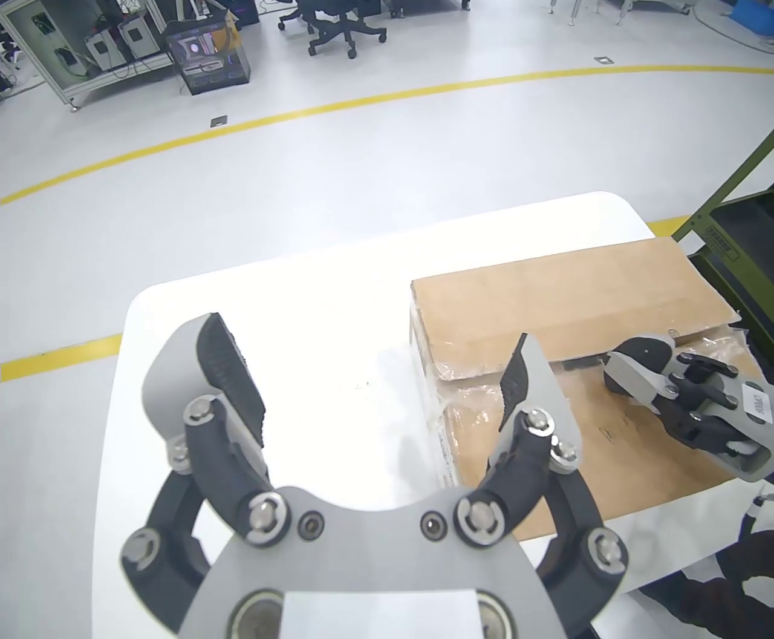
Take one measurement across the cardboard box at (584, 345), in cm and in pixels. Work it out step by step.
True size: about 25.3 cm
Edge pixels: (568, 253), (614, 517)
Apparent size = sqrt((614 - 568)^2 + (517 - 253)^2) = 268 px
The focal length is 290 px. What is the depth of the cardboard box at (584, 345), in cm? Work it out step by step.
Distance = focal length * true size / apparent size = 290 * 25.3 / 268 = 27.4 cm
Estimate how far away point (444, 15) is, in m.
2.412
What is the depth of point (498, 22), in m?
2.311
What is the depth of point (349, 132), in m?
1.701
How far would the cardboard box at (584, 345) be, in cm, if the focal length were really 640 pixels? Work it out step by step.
Distance = focal length * true size / apparent size = 640 * 25.3 / 268 = 60.4 cm
